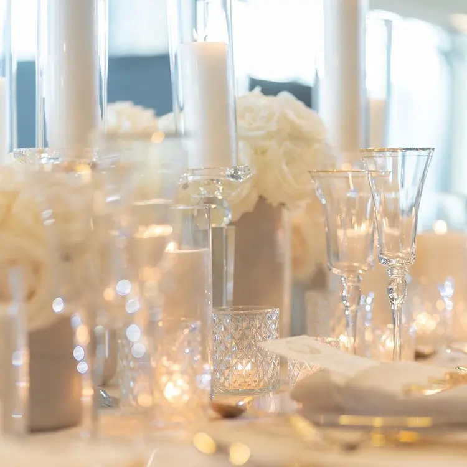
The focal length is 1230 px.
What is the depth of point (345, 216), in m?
1.39
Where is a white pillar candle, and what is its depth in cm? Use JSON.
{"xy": [207, 104], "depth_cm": 143.4}
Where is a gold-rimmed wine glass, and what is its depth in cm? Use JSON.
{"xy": [397, 216], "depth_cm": 132.5}
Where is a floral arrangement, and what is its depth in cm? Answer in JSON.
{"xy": [276, 164], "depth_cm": 153.2}
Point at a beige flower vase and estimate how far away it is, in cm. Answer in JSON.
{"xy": [264, 261], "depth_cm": 154.7}
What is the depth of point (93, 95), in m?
1.41
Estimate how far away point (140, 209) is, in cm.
110.3
